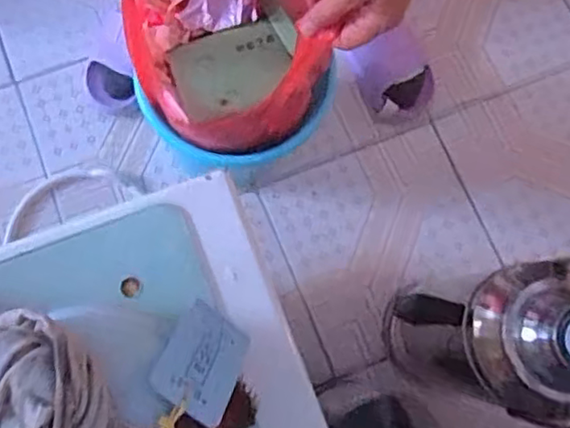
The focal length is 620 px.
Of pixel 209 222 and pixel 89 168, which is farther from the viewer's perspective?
pixel 89 168

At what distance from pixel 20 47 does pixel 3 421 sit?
772 millimetres

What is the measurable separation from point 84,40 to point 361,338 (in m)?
0.621

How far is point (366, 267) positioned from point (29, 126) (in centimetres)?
55.6

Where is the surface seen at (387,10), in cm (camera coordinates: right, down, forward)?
(7.7, -15.4, 47.9)

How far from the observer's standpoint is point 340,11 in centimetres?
49.7

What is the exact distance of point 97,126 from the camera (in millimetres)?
932

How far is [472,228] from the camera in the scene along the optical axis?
3.230ft

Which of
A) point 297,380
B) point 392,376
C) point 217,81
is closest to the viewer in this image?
point 297,380

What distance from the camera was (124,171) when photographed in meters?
0.929

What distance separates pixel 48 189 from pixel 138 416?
614mm

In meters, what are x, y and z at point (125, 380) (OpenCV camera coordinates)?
(-0.099, 0.102, 0.384)

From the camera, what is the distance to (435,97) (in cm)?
100.3

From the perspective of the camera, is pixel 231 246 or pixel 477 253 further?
pixel 477 253

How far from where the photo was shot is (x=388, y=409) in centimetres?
73.6

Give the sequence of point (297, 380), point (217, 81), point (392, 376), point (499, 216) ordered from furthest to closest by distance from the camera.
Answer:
1. point (499, 216)
2. point (392, 376)
3. point (217, 81)
4. point (297, 380)

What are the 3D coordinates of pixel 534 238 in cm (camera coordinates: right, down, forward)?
(36.7, 3.4, 100.7)

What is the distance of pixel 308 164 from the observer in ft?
3.228

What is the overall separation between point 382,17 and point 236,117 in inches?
7.11

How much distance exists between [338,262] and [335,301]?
0.186 ft

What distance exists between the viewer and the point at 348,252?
0.958 meters

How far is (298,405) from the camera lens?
1.641 feet

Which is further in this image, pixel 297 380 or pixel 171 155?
pixel 171 155
